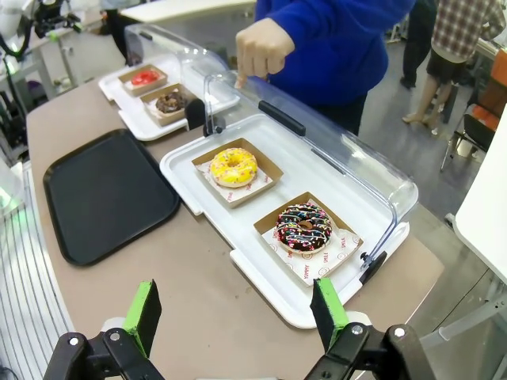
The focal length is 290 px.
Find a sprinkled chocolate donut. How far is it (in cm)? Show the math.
Location: (303, 229)
Opposite edges: (276, 227), (331, 227)
Size in pixels = 331 - 276 = 55 px
Physical size: about 9.2 cm
Depth = focal length * physical size / size in pixels = 290 * 9.2 / 55 = 48.5 cm
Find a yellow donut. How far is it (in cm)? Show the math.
Location: (233, 168)
Opposite edges: (210, 167), (257, 167)
Size in pixels = 257 - 210 = 47 px
Physical size: about 9.3 cm
Depth = focal length * physical size / size in pixels = 290 * 9.3 / 47 = 57.4 cm
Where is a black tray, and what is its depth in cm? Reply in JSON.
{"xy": [109, 194], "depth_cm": 55.7}
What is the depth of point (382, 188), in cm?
33.9
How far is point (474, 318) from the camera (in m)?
0.617
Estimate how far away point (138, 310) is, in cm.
10.4
